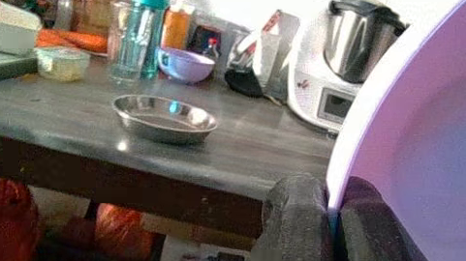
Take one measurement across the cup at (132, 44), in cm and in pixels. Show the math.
True size ≈ 7.0 cm
Edge pixels: (109, 41), (147, 46)
Apparent size = √((147 - 109)² + (46 - 41)²) = 38 px
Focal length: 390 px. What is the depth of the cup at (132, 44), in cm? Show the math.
Depth = focal length · true size / apparent size = 390 · 7.0 / 38 = 71.8 cm
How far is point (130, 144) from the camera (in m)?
0.51
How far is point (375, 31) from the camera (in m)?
0.86
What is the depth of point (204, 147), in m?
0.57
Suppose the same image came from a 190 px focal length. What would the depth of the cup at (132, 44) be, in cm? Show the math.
Depth = focal length · true size / apparent size = 190 · 7.0 / 38 = 35.0 cm
